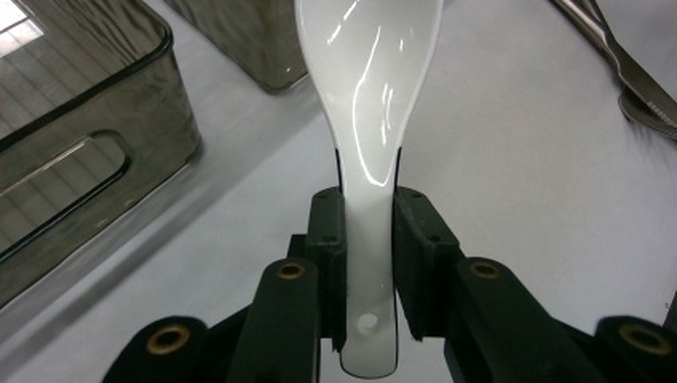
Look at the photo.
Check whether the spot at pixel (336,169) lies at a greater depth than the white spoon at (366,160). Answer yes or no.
Yes

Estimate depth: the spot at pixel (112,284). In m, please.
0.151 meters

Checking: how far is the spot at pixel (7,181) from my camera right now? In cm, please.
9.9 centimeters

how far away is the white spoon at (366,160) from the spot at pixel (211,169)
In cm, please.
11.6 centimeters

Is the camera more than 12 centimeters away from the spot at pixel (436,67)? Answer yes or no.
Yes

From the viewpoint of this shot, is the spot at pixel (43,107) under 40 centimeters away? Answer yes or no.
Yes

